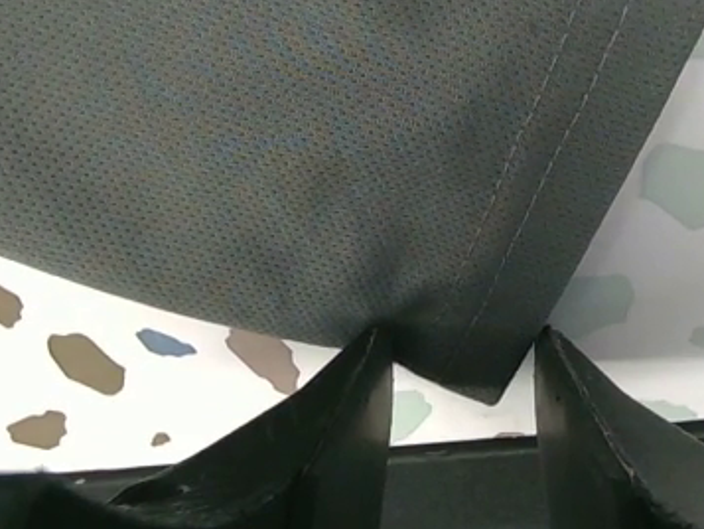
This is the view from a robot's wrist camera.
(1) From where this photo was taken, how far away is pixel (422, 119) (millimeters)? Format: JSON
Solution: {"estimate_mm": 122}
(2) What's farther from the viewpoint: pixel (511, 143) or pixel (657, 506)? Format: JSON
Solution: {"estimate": "pixel (511, 143)"}
(3) Can you estimate how far pixel (422, 119) is from pixel (36, 419) (millimeters)? Format: JSON
Solution: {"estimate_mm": 125}
